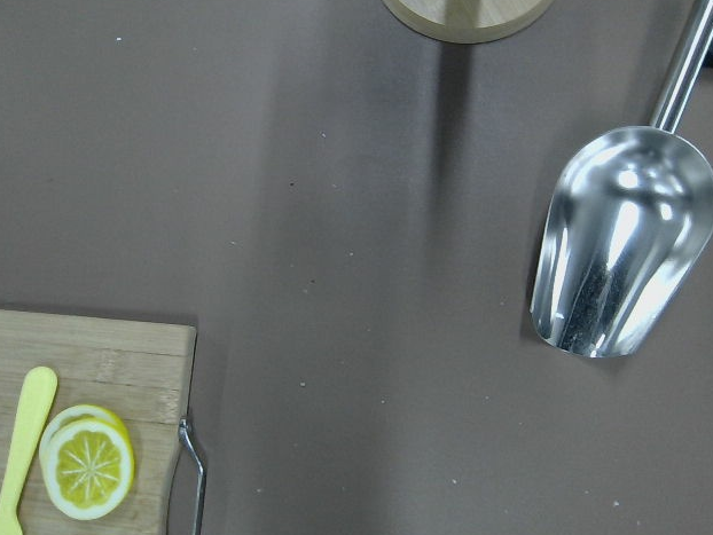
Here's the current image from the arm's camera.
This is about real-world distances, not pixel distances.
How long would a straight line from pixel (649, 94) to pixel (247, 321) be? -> Close to 33 centimetres.
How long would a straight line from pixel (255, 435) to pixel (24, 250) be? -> Close to 22 centimetres.
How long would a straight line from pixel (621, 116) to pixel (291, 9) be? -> Close to 26 centimetres.
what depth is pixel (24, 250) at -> Around 39 centimetres.
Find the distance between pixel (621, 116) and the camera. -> About 38 centimetres from the camera.
